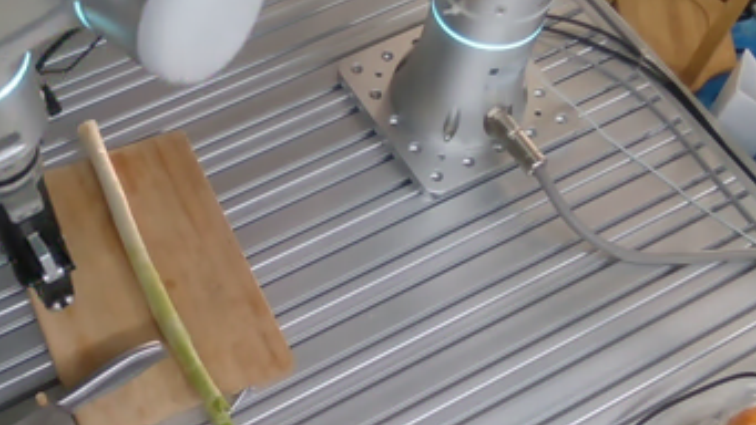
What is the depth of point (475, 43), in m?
1.09
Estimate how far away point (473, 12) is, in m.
1.05
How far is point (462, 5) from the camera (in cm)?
105.8
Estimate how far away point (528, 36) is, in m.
1.09
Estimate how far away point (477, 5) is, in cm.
104.4
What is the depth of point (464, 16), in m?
1.07
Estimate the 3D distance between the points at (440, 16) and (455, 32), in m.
0.03
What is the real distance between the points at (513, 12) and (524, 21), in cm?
2.3
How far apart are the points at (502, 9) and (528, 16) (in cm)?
3.5
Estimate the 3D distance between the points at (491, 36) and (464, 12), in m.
0.04
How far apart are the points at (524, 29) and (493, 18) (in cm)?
4.3
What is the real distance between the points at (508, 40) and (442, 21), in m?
0.07
